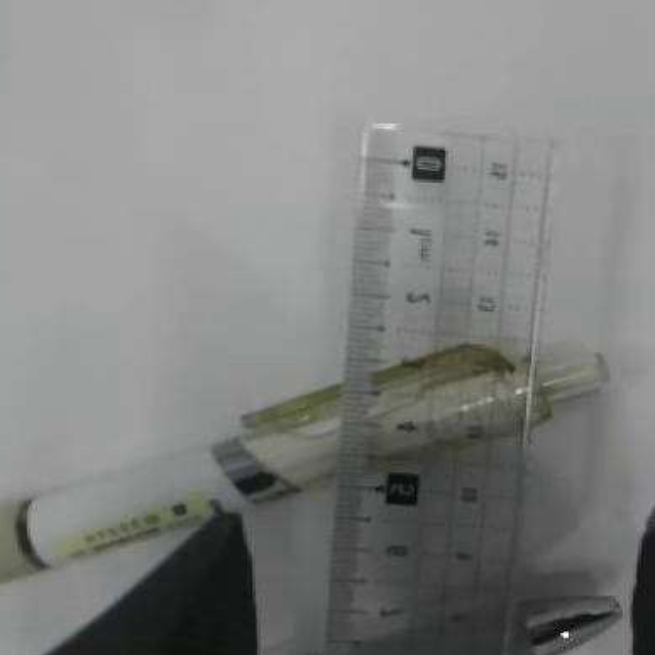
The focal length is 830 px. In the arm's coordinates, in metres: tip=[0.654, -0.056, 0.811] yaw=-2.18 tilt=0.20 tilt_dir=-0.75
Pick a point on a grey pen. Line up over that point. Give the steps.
Grey pen: pixel (552, 628)
Where the gripper would land: (435, 494)
Error right in the image ≈ 0.019 m
Error up in the image ≈ -0.023 m
Image right, in the arm's axes = (cos(yaw), sin(yaw)) = (cos(-2.18), sin(-2.18)) = (-0.572, -0.820)
Image up, in the arm's axes = (-sin(yaw), cos(yaw)) = (0.820, -0.572)
Move = error right × image right + error up × image up = 0.019 × (-0.572, -0.820) + (-0.023) × (0.820, -0.572) = (-0.030, -0.002) m
Target = tip + move = (0.654, -0.056) + (-0.030, -0.002) = (0.624, -0.058) m
Distance to move = √((-0.030)² + (-0.002)²) = 0.030 m
Lined up before the move (within 0.02 m)? 0.030 ≥ 0.02, so no
